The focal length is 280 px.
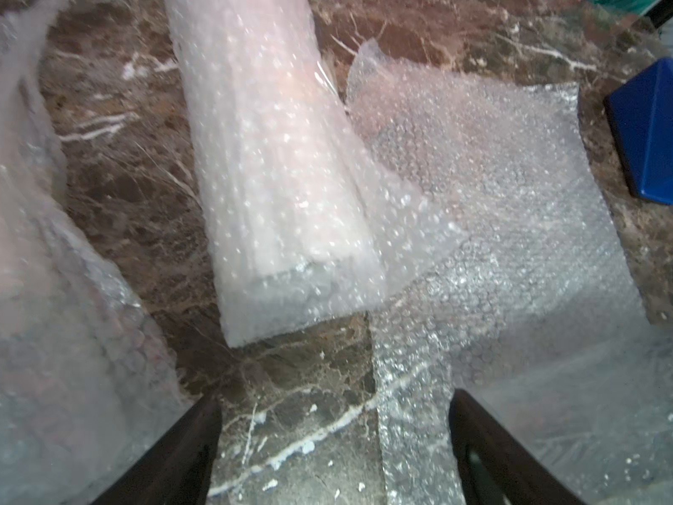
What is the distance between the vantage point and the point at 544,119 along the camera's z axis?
34.3 cm

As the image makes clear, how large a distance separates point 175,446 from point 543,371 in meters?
0.281

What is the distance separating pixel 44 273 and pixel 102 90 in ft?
0.496

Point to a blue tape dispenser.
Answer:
[671, 131]

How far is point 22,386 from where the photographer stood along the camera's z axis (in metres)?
0.112

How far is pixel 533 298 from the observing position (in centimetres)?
26.3

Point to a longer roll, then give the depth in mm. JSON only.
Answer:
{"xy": [282, 183], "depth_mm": 135}

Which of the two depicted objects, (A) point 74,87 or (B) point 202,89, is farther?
(A) point 74,87

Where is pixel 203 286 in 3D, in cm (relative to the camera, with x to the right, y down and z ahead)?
(-9.0, 2.1, 19.2)

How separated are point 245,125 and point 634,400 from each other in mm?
385

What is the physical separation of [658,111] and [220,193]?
0.501 metres

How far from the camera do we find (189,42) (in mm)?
165

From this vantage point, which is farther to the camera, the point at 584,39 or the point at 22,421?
the point at 584,39

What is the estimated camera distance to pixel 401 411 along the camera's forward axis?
0.203 meters

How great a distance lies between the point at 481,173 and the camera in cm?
29.2

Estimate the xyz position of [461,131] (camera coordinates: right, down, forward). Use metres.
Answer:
(0.134, -0.121, 0.301)

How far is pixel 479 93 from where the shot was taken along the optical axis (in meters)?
0.327

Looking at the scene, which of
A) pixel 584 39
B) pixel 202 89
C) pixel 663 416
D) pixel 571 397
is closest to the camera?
pixel 202 89

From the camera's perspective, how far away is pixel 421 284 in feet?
0.777
